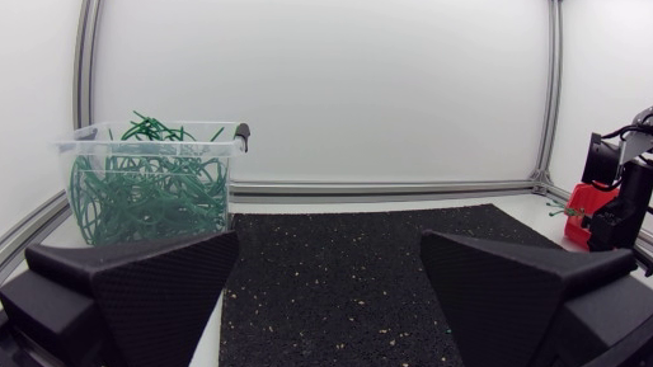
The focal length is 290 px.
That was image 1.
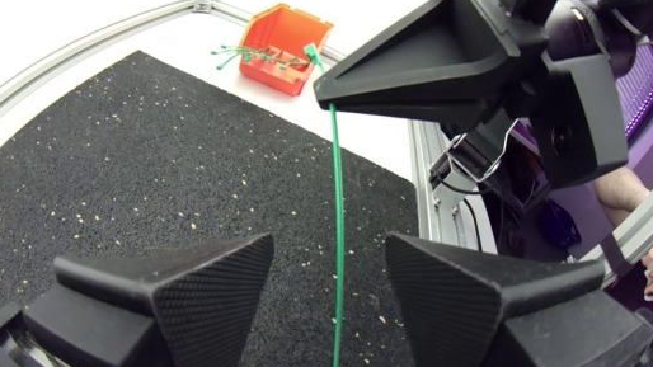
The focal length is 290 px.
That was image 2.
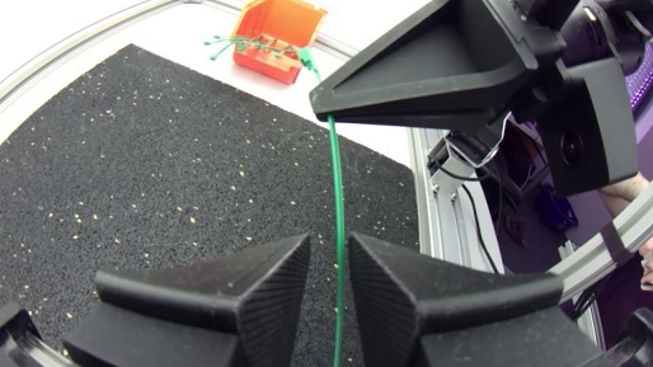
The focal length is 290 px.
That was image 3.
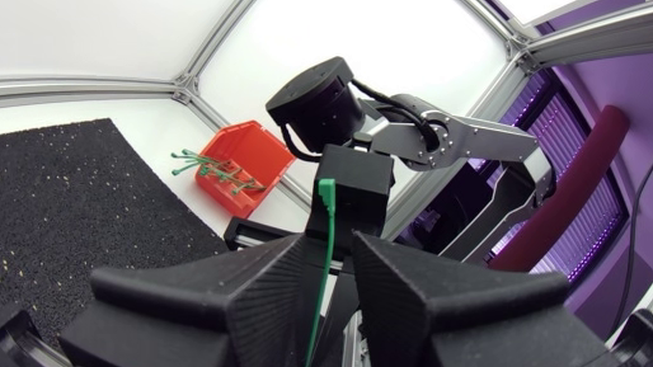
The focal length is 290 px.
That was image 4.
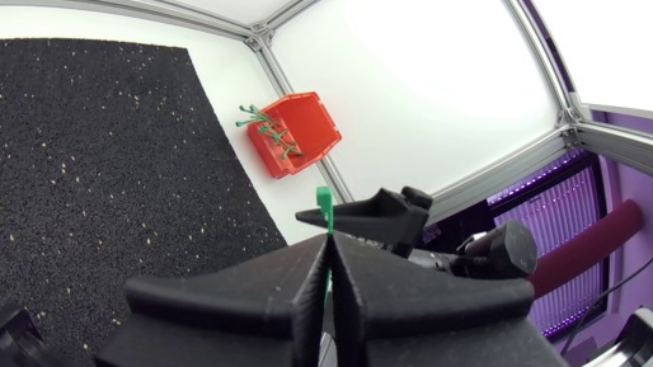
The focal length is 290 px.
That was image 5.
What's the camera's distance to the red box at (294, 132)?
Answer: approximately 0.758 meters
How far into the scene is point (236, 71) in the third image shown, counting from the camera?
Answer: approximately 0.501 meters
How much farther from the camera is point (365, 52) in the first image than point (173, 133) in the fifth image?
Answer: 0.203 meters
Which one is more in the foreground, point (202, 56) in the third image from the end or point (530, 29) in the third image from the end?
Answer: point (530, 29) in the third image from the end
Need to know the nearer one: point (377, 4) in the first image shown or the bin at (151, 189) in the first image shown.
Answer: the bin at (151, 189) in the first image shown
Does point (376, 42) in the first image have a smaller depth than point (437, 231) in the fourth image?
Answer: yes
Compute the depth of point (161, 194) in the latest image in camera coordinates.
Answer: approximately 0.331 meters
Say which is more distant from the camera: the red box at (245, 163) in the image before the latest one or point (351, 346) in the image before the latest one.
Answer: the red box at (245, 163) in the image before the latest one
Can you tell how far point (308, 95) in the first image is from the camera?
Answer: approximately 0.597 meters
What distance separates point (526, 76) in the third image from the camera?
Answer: approximately 0.075 meters
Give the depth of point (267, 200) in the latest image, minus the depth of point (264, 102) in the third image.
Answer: 0.109 meters
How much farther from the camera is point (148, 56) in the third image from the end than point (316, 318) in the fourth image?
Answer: 0.245 meters
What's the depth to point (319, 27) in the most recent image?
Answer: approximately 0.771 meters
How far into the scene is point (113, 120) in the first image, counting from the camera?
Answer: approximately 0.507 meters
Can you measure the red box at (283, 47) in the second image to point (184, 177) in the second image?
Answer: approximately 0.471 meters
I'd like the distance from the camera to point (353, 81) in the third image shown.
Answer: approximately 0.106 meters
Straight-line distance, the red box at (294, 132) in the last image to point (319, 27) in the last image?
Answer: approximately 0.336 meters
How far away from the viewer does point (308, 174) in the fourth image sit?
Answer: approximately 0.808 meters
